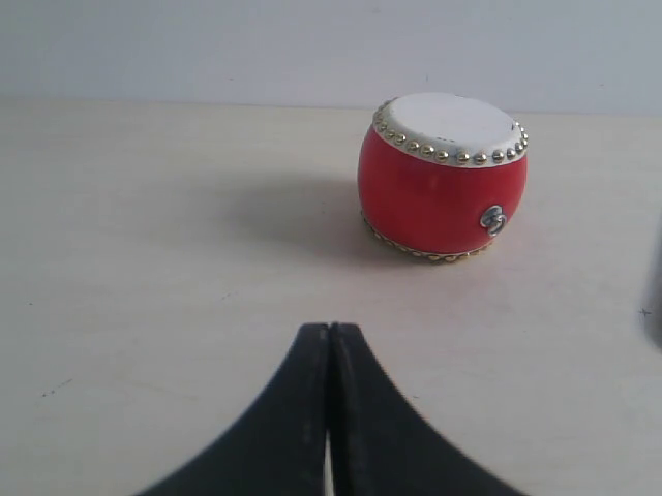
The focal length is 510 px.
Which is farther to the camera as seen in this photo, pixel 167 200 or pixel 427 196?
pixel 167 200

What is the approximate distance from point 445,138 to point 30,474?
1.061 ft

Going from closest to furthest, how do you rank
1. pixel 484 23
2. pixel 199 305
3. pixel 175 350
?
pixel 175 350, pixel 199 305, pixel 484 23

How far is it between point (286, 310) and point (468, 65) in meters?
0.446

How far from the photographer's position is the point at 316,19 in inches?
23.66

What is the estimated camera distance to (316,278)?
39.5cm

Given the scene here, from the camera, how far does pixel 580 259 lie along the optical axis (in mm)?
442

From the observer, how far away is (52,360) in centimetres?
31.7

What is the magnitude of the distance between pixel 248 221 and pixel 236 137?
0.167 meters

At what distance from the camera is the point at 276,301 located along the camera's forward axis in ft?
1.221

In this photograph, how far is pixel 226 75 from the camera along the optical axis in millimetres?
633

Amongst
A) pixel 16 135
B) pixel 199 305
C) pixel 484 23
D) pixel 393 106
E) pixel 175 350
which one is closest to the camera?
pixel 175 350

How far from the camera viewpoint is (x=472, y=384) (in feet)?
1.067

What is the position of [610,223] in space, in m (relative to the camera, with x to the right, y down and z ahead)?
(0.270, -0.001, 0.493)

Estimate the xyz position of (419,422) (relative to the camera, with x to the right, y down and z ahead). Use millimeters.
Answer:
(14, 30, 78)

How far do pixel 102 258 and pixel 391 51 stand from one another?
0.423 meters

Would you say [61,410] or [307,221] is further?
[307,221]

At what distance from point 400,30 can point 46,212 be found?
0.437 m

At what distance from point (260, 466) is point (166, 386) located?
0.268 meters

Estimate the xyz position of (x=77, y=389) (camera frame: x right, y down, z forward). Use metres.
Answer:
(-0.148, 0.096, 0.302)

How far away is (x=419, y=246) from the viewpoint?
0.410 metres

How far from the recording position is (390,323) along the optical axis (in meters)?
0.362
